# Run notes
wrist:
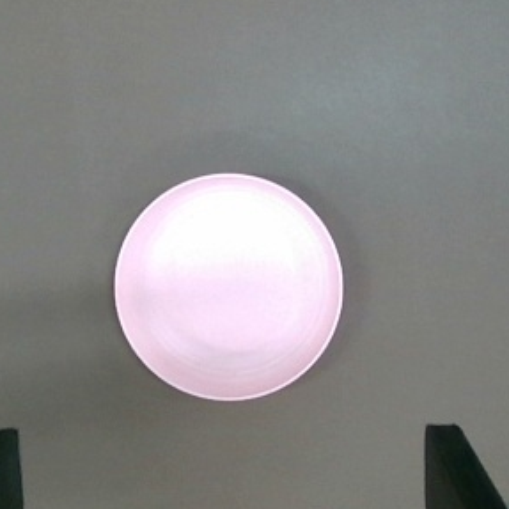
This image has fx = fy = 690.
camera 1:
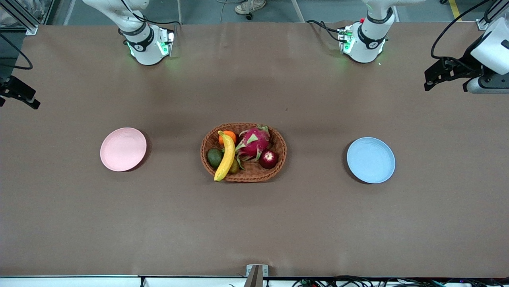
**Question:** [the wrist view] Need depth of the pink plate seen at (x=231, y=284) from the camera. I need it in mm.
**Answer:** 609 mm

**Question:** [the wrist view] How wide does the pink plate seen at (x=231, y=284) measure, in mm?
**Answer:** 197 mm

